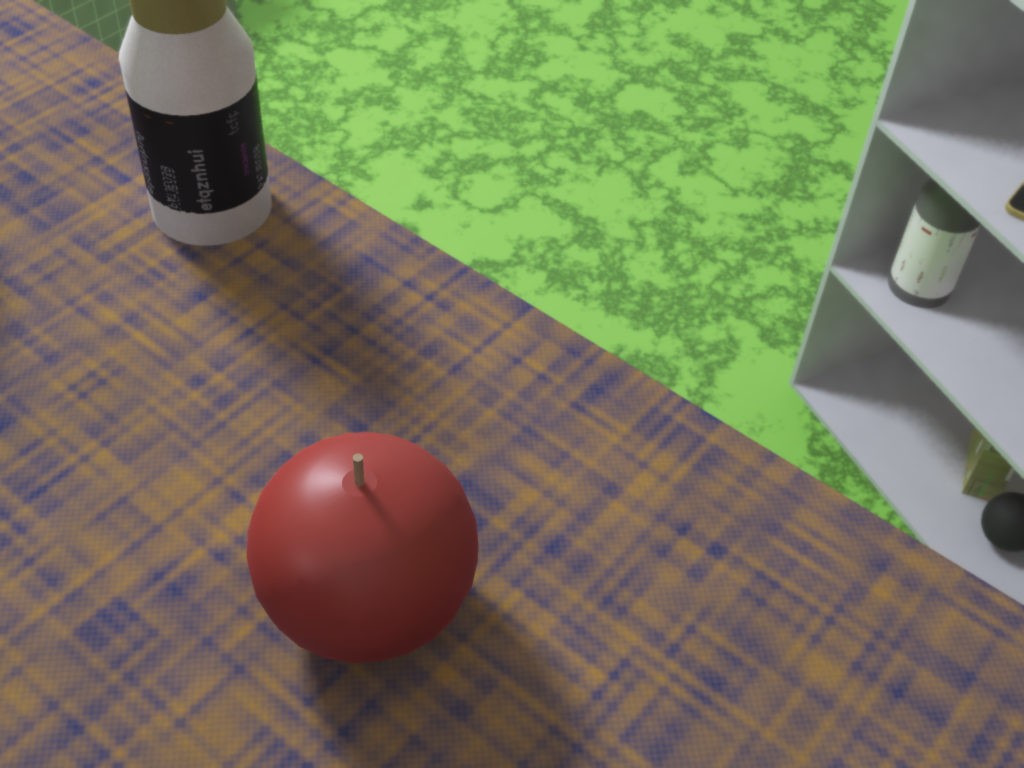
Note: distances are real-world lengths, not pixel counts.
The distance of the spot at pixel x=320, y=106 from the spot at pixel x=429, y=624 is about 65 inches.
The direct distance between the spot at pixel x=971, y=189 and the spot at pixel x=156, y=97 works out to 38 inches.
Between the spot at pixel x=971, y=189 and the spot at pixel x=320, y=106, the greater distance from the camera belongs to the spot at pixel x=320, y=106.
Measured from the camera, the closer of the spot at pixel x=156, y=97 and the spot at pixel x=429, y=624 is the spot at pixel x=429, y=624.
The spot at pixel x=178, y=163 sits 17 inches from the camera.
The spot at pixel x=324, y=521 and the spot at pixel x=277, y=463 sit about 3 inches from each other.
